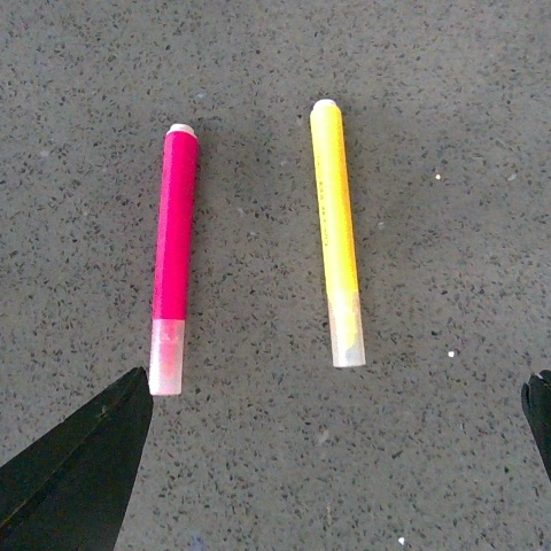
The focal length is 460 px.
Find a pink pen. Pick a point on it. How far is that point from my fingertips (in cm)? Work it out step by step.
Where the fingertips would meet: at (327, 383), depth ≈ 10.0 cm
Pink pen: at (180, 142), depth ≈ 21.9 cm
Forward = object depth - fingertip depth = 21.9 - 10.0 = 11.9 cm
Right of the fingertips ≈ -6.1 cm
Down from the fingertips ≈ -8.9 cm
Total distance = √(forward² + right² + down²) = √(11.9² + (-6.1)² + (-8.9)²) = 16.1 cm
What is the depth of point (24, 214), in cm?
22.9
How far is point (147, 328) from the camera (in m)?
0.22
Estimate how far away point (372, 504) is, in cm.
21.1
